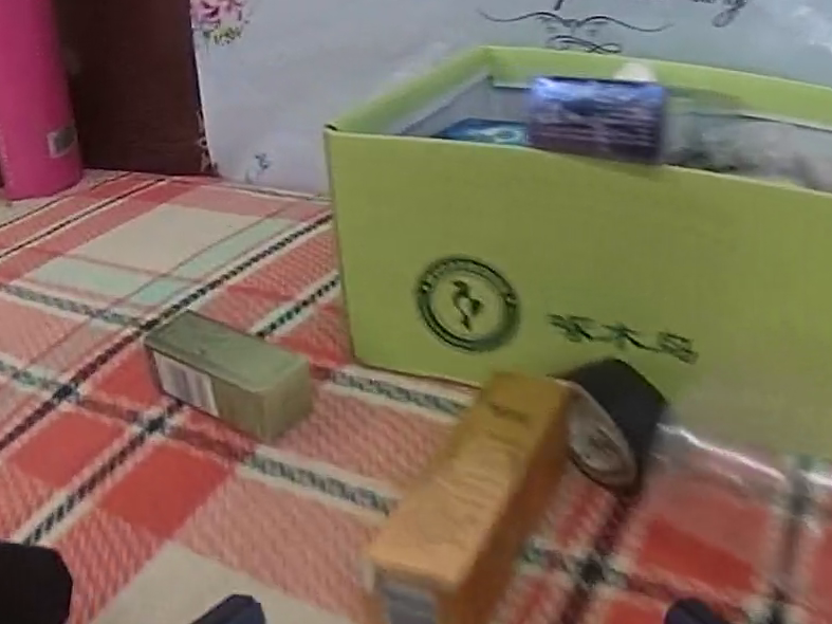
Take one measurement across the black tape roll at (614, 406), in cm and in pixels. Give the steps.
True size ≈ 3.9 cm
Opposite edges: (610, 359), (624, 491)
Size in pixels = √((624 − 610)² + (491 − 359)²) = 133 px
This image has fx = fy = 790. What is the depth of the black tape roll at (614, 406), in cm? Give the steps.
Distance = focal length × true size / size in pixels = 790 × 3.9 / 133 = 23.2 cm
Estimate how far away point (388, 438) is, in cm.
25.0
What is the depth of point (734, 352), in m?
0.23
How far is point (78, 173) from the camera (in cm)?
51.6
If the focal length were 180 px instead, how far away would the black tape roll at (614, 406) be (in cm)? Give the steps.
Distance = focal length × true size / size in pixels = 180 × 3.9 / 133 = 5.3 cm
